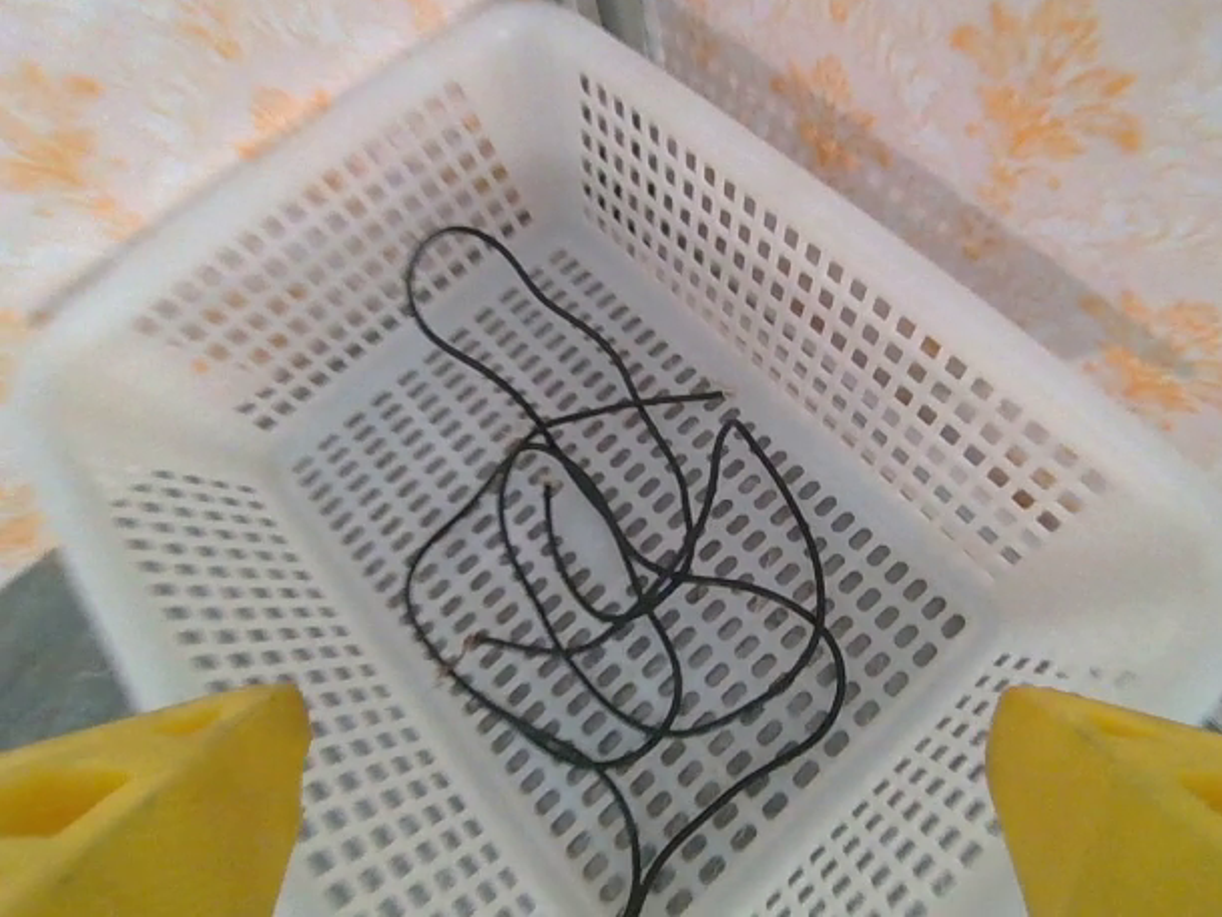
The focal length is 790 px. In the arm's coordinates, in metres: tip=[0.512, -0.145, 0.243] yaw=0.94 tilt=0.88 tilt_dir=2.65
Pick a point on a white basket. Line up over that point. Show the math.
White basket: at (249, 440)
Going straight down, the gripper lands at: (750, 759)
Gap right in the image: about -0.218 m
Gap up in the image: about 0.134 m
Image right, in the arm's axes = (cos(yaw), sin(yaw)) = (cos(0.94), sin(0.94)) = (0.590, 0.808)
Image up, in the arm's axes = (-sin(yaw), cos(yaw)) = (-0.808, 0.590)
Move = gap right * image right + gap up * image up = -0.218 * (0.590, 0.808) + 0.134 * (-0.808, 0.590) = (-0.237, -0.097) m
Goal = tip + move = (0.512, -0.145) + (-0.237, -0.097) = (0.275, -0.242) m
Length of the move = sqrt((-0.237)^2 + (-0.097)^2) = 0.256 m
Lined up to begin with (within 0.02 m)? 0.256 >= 0.02, so no
